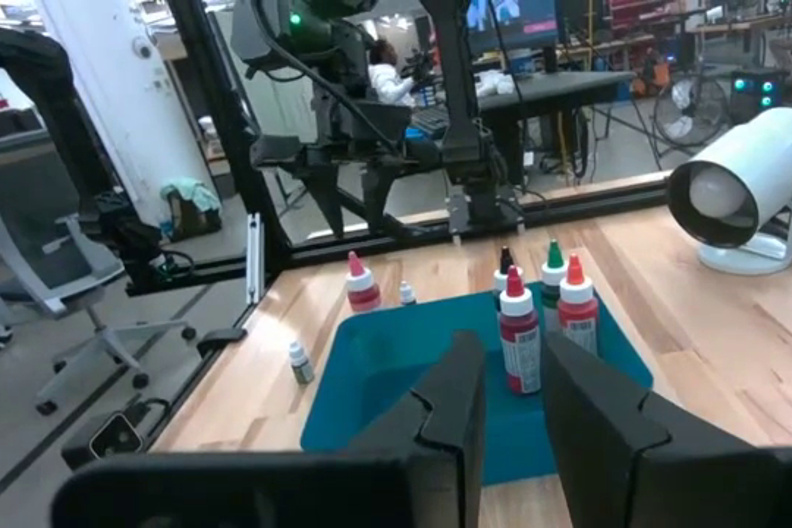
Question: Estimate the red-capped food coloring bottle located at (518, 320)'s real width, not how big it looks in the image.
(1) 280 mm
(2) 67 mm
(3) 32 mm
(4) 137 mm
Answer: 3

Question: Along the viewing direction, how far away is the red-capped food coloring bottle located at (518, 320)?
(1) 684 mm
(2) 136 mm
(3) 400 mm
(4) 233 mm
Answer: 3

